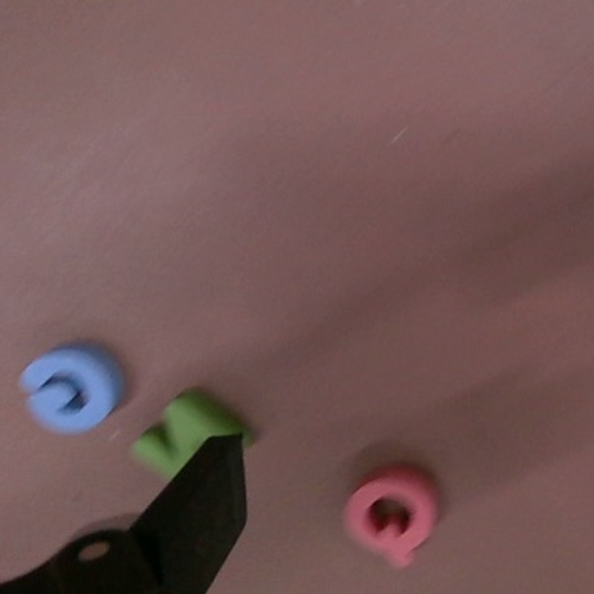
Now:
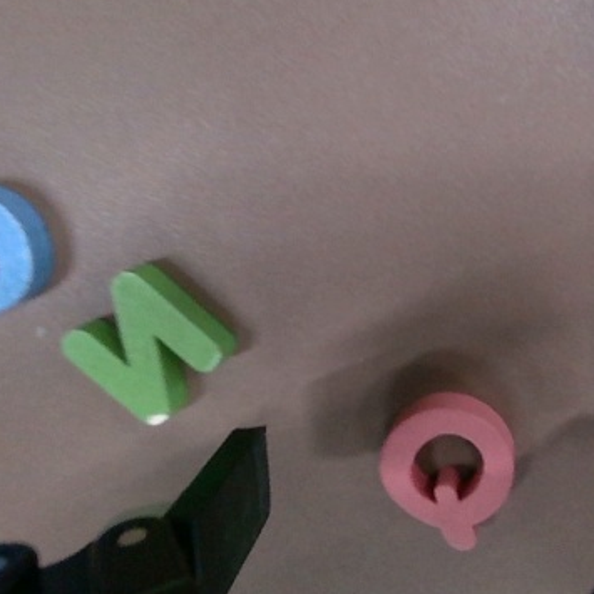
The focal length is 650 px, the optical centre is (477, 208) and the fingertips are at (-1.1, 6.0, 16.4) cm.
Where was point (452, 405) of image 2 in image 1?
[397, 474]
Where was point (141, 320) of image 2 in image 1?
[187, 428]
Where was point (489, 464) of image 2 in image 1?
[419, 510]
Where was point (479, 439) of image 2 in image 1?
[414, 495]
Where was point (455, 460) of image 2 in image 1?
[399, 508]
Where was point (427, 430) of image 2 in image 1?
[377, 492]
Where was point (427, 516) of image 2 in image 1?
[374, 548]
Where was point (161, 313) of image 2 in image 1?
[199, 421]
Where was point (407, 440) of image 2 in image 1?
[363, 499]
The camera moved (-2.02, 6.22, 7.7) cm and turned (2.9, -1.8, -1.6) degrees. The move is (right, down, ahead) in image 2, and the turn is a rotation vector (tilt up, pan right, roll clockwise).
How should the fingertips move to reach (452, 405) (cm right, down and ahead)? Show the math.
Same point in image 1: (397, 474)
Lens distortion: small
Corrected for the turn = (397, 474) rotated by (-2.9, 1.8, 1.6) degrees = (408, 510)
Parallax in y = 510 - 405 = 105 px
Pixels from centre = 510 - 208 = 302 px
Depth = (focal length * move down - pixels from centre * move ahead) / parallax = (650 * 6.22 - 302 * 7.7) / 105 = (4043 - 2325.4) / 105 = 1717.6 / 105 = 16.4 cm
Right of the camera = (x - centre x) * depth / focal length = (452 - 477) * 16.4 / 650 = -0.6 cm
Down from the camera = (y - centre y) * depth / focal length = (405 - 208) * 16.4 / 650 = 5.0 cm
Offset = (right, down, depth) - fingertips = (-0.6, 5.0, 16.4) - (-1.1, 6.0, 16.4) = (0.5, -1.0, 0.0) cm
If I closed now, would that point be between the fingertips? maybe
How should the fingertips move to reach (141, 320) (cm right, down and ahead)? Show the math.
Same point in image 1: (187, 428)
Lens distortion: small
Corrected for the turn = (187, 428) rotated by (-2.9, 1.8, 1.6) degrees = (200, 454)
Parallax in y = 454 - 320 = 134 px
Pixels from centre = 454 - 208 = 246 px
Depth = (focal length * move down - pixels from centre * move ahead) / parallax = (650 * 6.22 - 246 * 7.7) / 134 = (4043 - 1894.2) / 134 = 2148.8 / 134 = 16.0 cm
Right of the camera = (x - centre x) * depth / focal length = (141 - 477) * 16.0 / 650 = -8.3 cm
Down from the camera = (y - centre y) * depth / focal length = (320 - 208) * 16.0 / 650 = 2.8 cm
Offset = (right, down, depth) - fingertips = (-8.3, 2.8, 16.0) - (-1.1, 6.0, 16.4) = (-7.2, -3.2, -0.4) cm
If I closed now, would that point be between the fingertips? no
